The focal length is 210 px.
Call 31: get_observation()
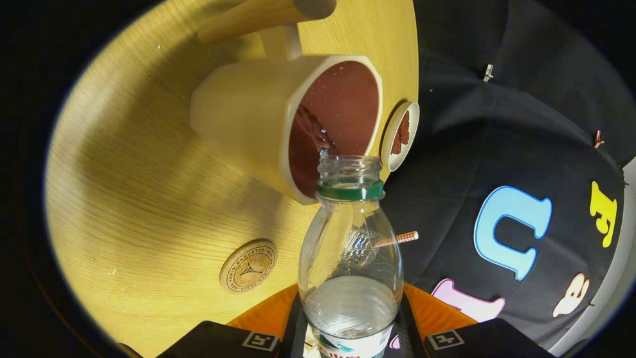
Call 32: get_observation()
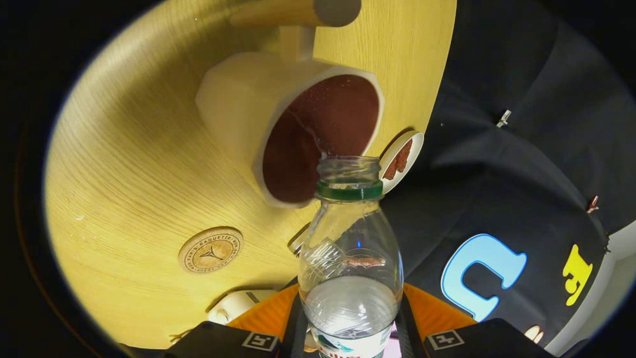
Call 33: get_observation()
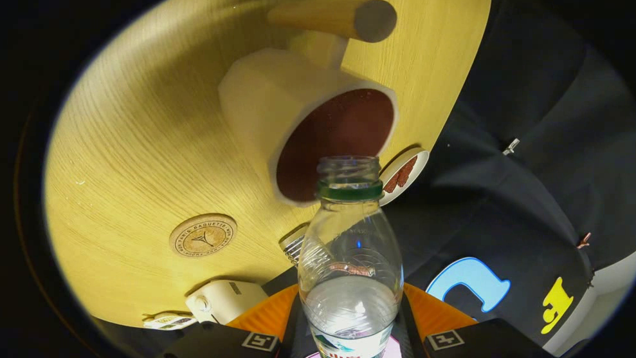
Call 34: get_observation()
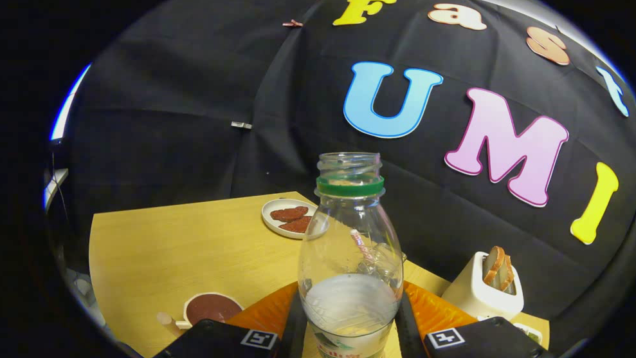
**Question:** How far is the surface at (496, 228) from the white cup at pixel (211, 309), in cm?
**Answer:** approx 66.9cm

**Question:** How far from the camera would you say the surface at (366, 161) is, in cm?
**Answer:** 8.6cm.

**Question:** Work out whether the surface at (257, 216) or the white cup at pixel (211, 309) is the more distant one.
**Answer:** The surface at (257, 216) is the farther one.

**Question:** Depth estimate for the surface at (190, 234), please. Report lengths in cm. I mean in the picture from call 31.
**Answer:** Roughly 14.5cm from the viewpoint.

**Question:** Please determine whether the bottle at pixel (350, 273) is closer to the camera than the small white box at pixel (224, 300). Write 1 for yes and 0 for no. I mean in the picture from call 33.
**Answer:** 1

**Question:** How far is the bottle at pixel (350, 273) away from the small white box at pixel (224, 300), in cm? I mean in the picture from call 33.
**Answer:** Somewhere around 31.8cm.

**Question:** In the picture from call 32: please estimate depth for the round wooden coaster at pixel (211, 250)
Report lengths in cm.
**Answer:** About 21.2cm.

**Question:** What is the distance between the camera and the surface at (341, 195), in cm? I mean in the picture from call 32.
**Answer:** It's roughly 8.7cm from the lens.

